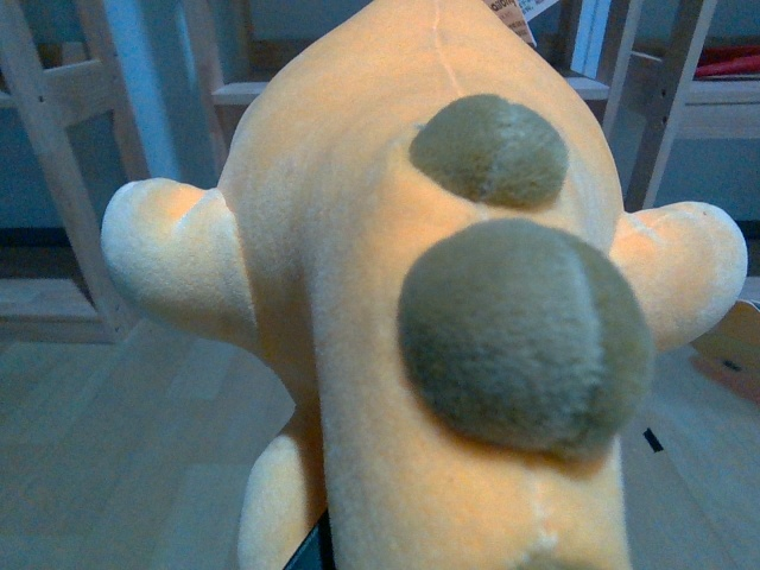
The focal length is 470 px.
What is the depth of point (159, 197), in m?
0.118
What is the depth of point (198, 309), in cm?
11.5
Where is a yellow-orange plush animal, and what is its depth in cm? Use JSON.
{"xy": [358, 309], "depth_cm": 5.9}
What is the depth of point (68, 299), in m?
1.023
